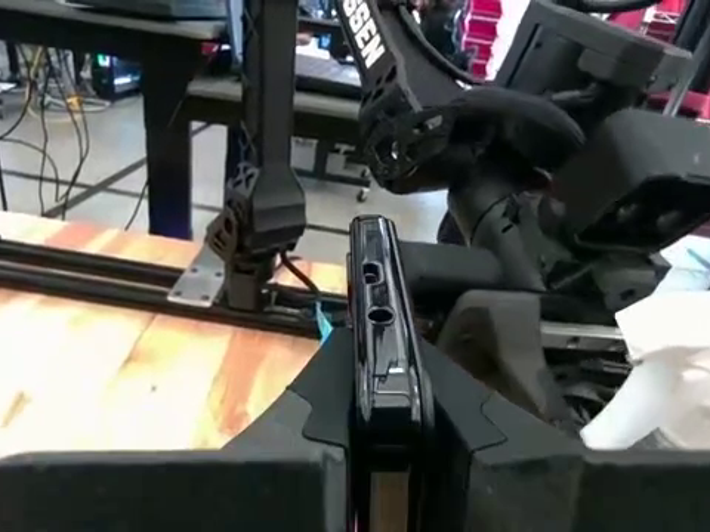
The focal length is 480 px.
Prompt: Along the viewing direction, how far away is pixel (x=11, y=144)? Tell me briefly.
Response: Seen from the camera, pixel (x=11, y=144) lies at a depth of 296.6 centimeters.

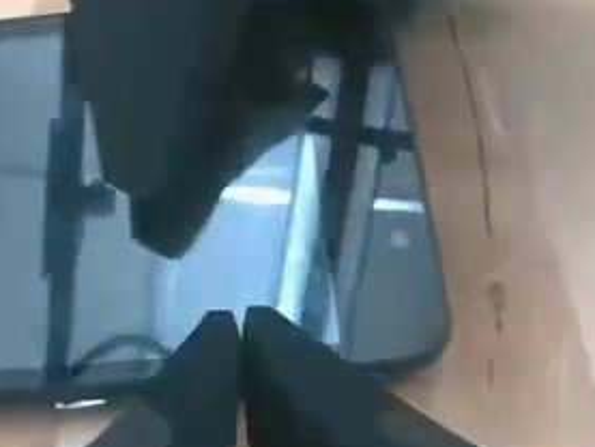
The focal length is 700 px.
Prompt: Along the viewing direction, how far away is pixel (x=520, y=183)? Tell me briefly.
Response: Seen from the camera, pixel (x=520, y=183) lies at a depth of 15.5 centimeters.

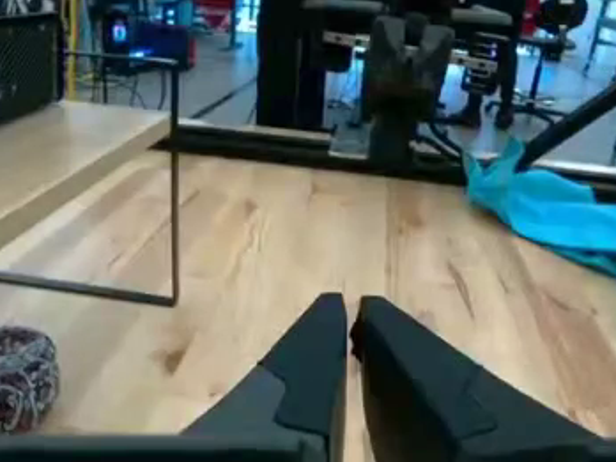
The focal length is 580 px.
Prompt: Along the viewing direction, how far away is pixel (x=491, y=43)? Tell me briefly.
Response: Seen from the camera, pixel (x=491, y=43) lies at a depth of 56.6 centimeters.

